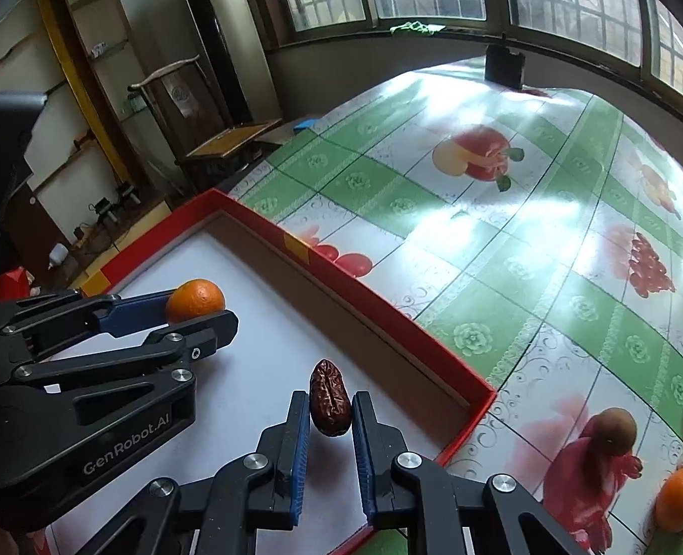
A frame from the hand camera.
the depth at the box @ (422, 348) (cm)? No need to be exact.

14 cm.

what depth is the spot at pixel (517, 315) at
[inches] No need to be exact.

6 in.

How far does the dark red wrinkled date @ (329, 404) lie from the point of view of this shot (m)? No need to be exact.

0.11 m.

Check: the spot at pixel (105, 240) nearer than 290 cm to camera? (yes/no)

Yes.

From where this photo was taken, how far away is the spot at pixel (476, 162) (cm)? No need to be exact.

25 cm.

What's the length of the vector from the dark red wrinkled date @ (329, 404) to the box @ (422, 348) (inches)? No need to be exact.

2 in.

